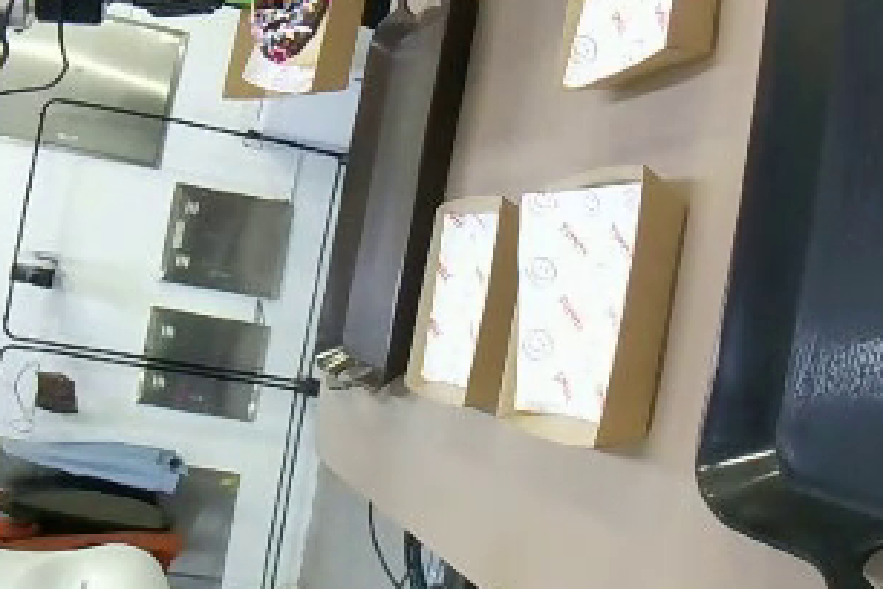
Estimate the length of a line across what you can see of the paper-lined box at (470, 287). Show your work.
Physical span ≈ 14.6 cm
Endpoints: (449, 404), (487, 199)
Apparent span = √((487 - 449)² + (404 - 199)²) = 208 px
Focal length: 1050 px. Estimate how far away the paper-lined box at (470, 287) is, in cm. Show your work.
Depth = focal length × physical span / apparent span = 1050 × 14.6 / 208 = 73.7 cm
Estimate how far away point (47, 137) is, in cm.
405.7
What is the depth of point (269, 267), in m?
4.393
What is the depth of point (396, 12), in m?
1.070
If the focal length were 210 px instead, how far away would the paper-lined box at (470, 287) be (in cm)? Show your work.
Depth = focal length × physical span / apparent span = 210 × 14.6 / 208 = 14.7 cm
